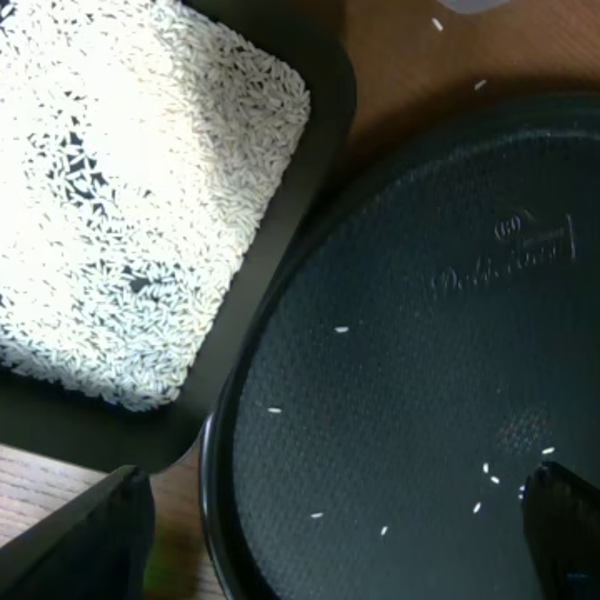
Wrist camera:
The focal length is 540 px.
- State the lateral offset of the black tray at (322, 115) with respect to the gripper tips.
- left by 0.3 in
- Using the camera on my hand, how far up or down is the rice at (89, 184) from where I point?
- up by 0.8 in
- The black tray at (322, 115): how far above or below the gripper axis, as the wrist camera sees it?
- up by 1.6 in
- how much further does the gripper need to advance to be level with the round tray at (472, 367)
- 6.8 in
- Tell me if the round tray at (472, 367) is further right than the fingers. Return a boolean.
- true
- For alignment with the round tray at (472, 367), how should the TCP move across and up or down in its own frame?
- right by 2.7 in, then down by 3.4 in
